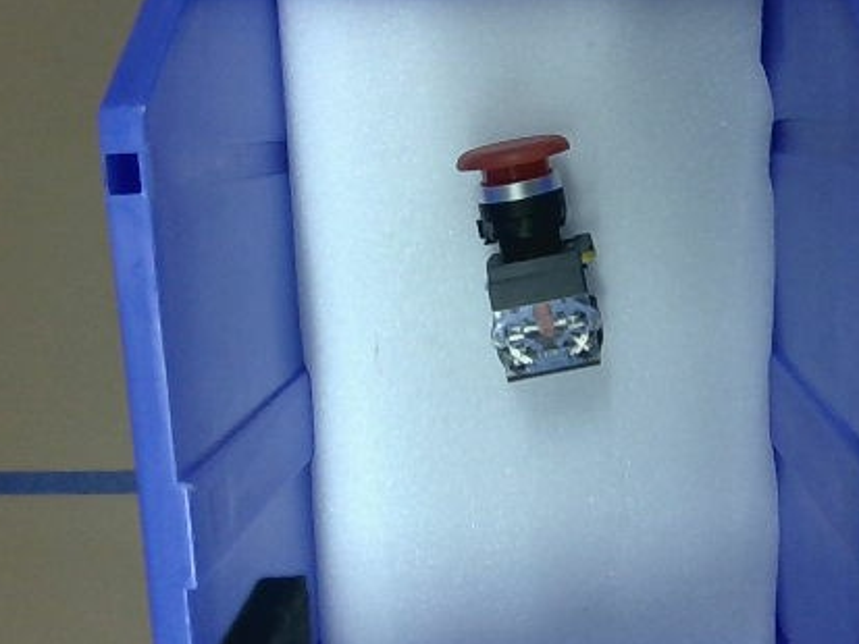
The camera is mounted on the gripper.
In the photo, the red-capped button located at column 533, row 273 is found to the left of the gripper.
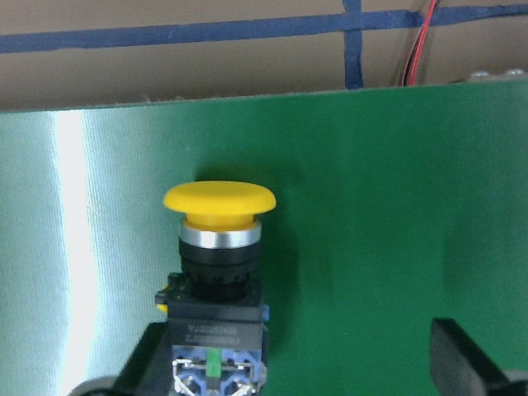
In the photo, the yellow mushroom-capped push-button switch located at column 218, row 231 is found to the left of the gripper.
